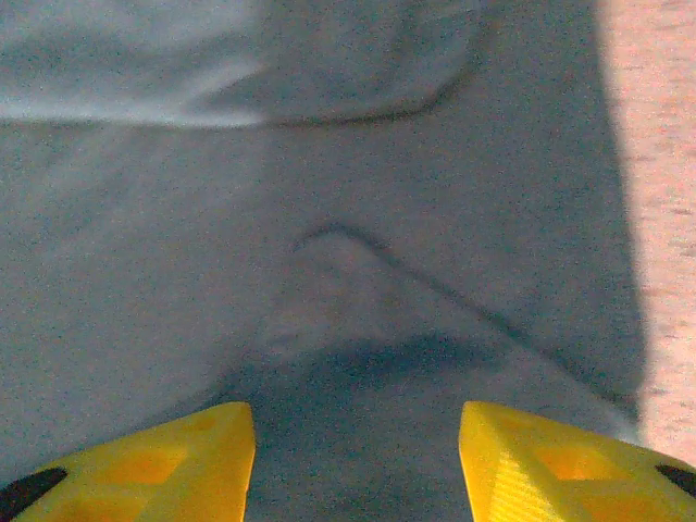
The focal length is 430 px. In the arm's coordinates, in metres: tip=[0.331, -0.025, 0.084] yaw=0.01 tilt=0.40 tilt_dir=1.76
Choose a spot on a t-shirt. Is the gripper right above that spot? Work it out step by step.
T-shirt: pixel (326, 305)
Where the gripper would land: (369, 342)
Offset right in the picture ≈ -0.016 m
Offset up in the picture ≈ 0.014 m
Picture right, in the arm's axes = (cos(yaw), sin(yaw)) = (cos(0.01), sin(0.01)) = (1.000, 0.010)
Picture up, in the arm's axes = (-sin(yaw), cos(yaw)) = (-0.010, 1.000)
Move = offset right · picture right + offset up · picture up = -0.016 · (1.000, 0.010) + 0.014 · (-0.010, 1.000) = (-0.016, 0.014) m
Goal = tip + move = (0.331, -0.025) + (-0.016, 0.014) = (0.315, -0.011) m
Distance to move = √((-0.016)² + 0.014²) = 0.021 m
Lined up (within 0.02 m)? 0.021 ≥ 0.02, so no
